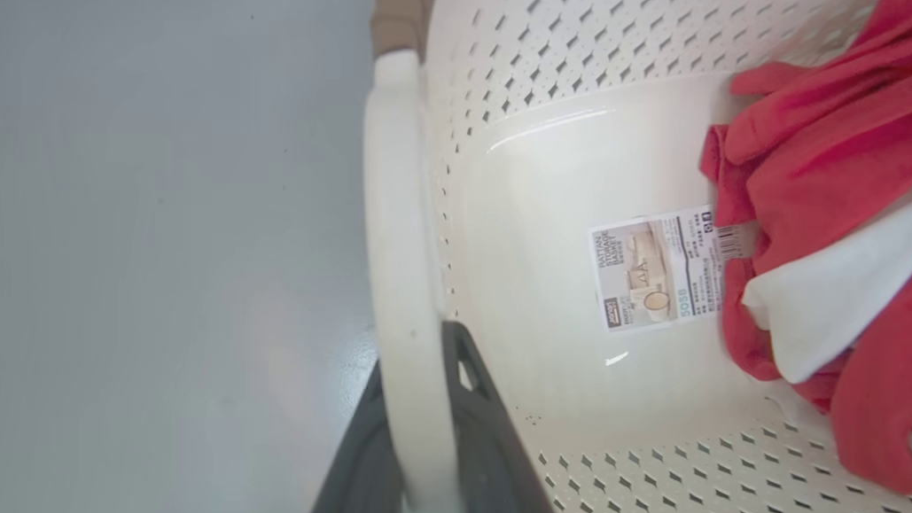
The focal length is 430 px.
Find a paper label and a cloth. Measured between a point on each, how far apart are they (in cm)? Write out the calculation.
Paper label: pixel (661, 252), depth ≈ 22.0 cm
Cloth: pixel (861, 120), depth ≈ 15.1 cm
Gap in the image plane ≈ 6.3 cm
Depth gap = 22.0 − 15.1 = 6.9 cm
Straight-line distance = √(gap in the image plane² + depth gap²) = √(6.3² + 6.9²) = 9.3 cm
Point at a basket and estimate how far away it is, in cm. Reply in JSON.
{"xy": [534, 130], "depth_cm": 20.8}
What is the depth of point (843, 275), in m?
0.16
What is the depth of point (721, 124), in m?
0.21
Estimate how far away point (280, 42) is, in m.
0.20
